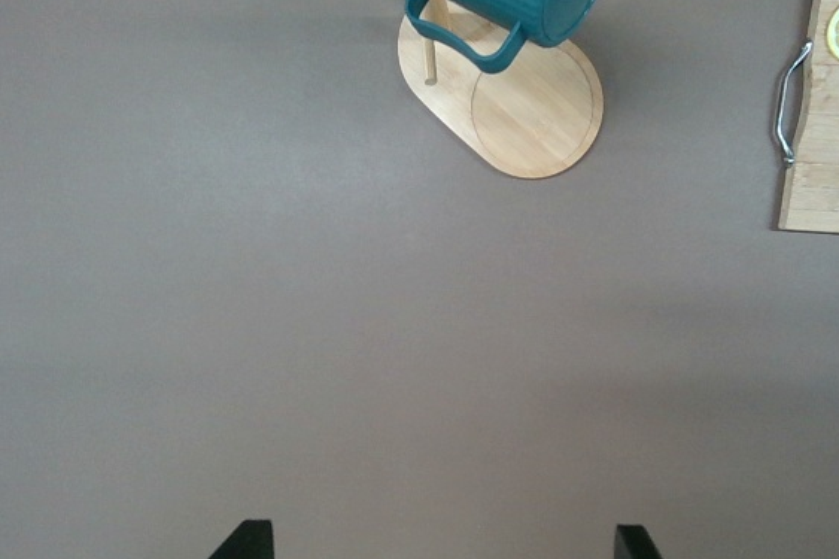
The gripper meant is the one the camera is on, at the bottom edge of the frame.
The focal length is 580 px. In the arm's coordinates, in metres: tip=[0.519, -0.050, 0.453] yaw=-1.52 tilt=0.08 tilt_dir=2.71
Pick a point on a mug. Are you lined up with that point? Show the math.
Mug: pixel (541, 8)
Going straight down, the gripper lands at: (487, 329)
Gap right in the picture ≈ 0.039 m
Gap up in the picture ≈ 0.214 m
Picture right, in the arm's axes = (cos(yaw), sin(yaw)) = (cos(-1.52), sin(-1.52)) = (0.051, -0.999)
Picture up, in the arm's axes = (-sin(yaw), cos(yaw)) = (0.999, 0.051)
Move = gap right × picture right + gap up × picture up = 0.039 × (0.051, -0.999) + 0.214 × (0.999, 0.051) = (0.216, -0.028) m
Target = tip + move = (0.519, -0.050) + (0.216, -0.028) = (0.735, -0.078) m
Distance to move = √(0.216² + (-0.028)²) = 0.218 m
Lined up (within 0.02 m)? 0.218 ≥ 0.02, so no
